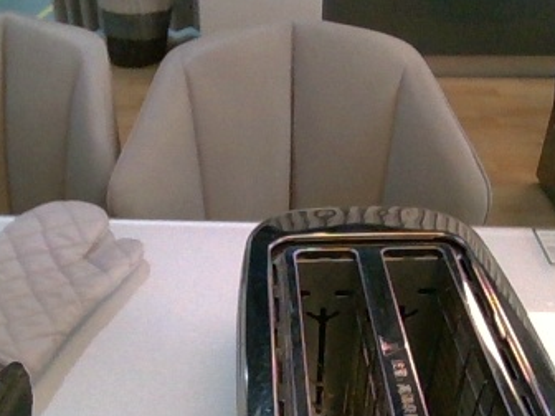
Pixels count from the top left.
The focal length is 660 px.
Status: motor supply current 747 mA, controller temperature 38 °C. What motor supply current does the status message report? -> 747 mA
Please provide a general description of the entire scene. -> A shiny metallic toaster with two long slots stands on a white table, with a pale quilted oven mitt lying to its left. Light-coloured upholstered chairs are positioned on the far side of the table, and a wood-toned floor is visible behind them.
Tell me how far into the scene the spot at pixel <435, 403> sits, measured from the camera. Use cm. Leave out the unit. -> 41.6
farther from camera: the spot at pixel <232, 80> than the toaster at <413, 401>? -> Yes
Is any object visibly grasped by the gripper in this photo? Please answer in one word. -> No
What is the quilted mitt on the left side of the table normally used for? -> Protecting hands from heat
